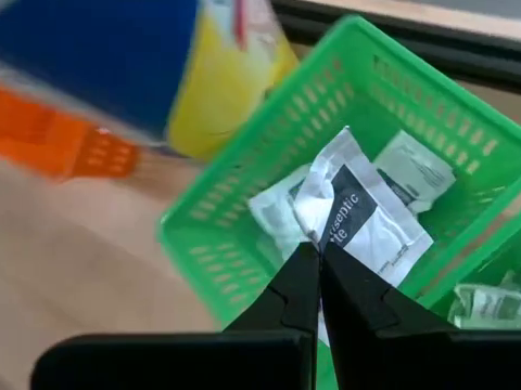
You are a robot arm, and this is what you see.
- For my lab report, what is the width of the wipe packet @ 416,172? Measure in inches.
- 1.6 inches
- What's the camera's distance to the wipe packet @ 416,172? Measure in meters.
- 0.197 meters
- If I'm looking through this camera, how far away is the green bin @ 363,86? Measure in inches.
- 8.2 inches
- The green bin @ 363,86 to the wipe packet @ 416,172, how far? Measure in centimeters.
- 6.0 centimeters
